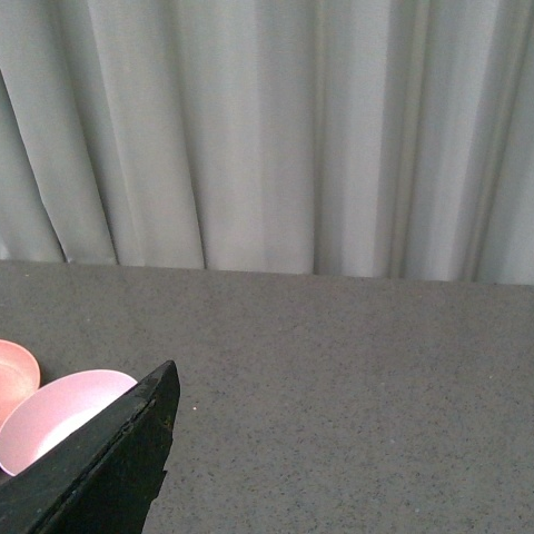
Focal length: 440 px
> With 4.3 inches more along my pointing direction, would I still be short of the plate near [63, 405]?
yes
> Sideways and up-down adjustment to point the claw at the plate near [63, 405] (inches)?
left by 10.0 inches, down by 10.1 inches
